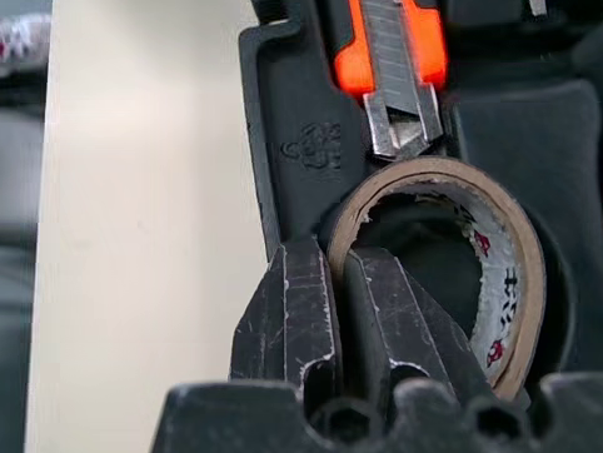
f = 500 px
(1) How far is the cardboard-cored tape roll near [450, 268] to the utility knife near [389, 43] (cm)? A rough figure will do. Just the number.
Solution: 6
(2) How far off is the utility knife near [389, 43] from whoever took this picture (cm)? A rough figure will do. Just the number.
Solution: 13
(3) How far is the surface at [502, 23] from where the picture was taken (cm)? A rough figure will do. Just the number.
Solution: 13
